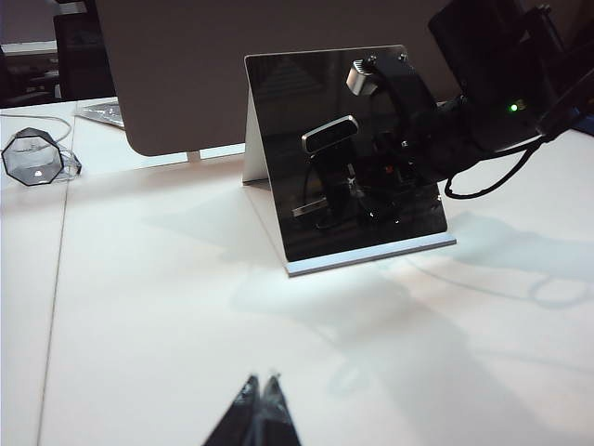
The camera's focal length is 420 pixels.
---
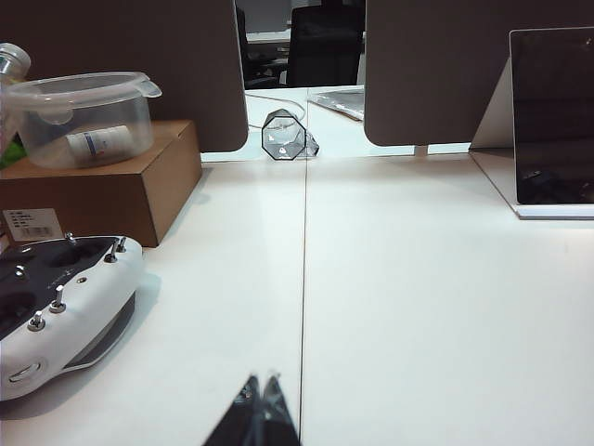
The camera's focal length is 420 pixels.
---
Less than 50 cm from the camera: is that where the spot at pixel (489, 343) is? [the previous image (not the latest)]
Yes.
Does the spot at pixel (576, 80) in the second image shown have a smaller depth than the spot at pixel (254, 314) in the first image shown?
No.
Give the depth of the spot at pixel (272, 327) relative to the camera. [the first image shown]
35.6 cm.
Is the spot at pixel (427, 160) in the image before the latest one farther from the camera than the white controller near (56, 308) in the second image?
Yes.
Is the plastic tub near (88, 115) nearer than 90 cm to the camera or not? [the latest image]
Yes.
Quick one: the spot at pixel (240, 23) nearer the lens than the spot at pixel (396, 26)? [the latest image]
No.
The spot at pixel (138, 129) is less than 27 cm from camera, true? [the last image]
No.
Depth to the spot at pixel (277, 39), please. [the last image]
284.8 cm.
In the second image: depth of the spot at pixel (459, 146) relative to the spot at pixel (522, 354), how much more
45.0 cm.
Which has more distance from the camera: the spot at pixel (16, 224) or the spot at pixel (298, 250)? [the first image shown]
The spot at pixel (16, 224).
